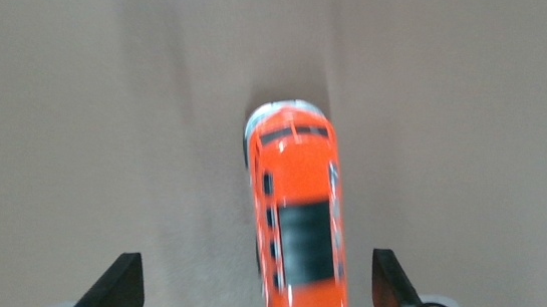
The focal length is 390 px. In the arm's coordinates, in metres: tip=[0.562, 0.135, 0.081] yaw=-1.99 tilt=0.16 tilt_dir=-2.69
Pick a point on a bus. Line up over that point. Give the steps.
Bus: pixel (299, 233)
Spot straight below the gripper: (255, 216)
Gap right in the picture ≈ 0.022 m
Gap up in the picture ≈ -0.005 m
Picture right, in the arm's axes = (cos(yaw), sin(yaw)) = (cos(-1.99), sin(-1.99)) = (-0.407, -0.913)
Picture up, in the arm's axes = (-sin(yaw), cos(yaw)) = (0.913, -0.407)
Move = gap right · picture right + gap up · picture up = 0.022 · (-0.407, -0.913) + (-0.005) · (0.913, -0.407) = (-0.014, -0.018) m
Target = tip + move = (0.562, 0.135) + (-0.014, -0.018) = (0.548, 0.117) m
Distance to move = √((-0.014)² + (-0.018)²) = 0.023 m
Lined up before moving (within 0.02 m)? 0.023 ≥ 0.02, so no
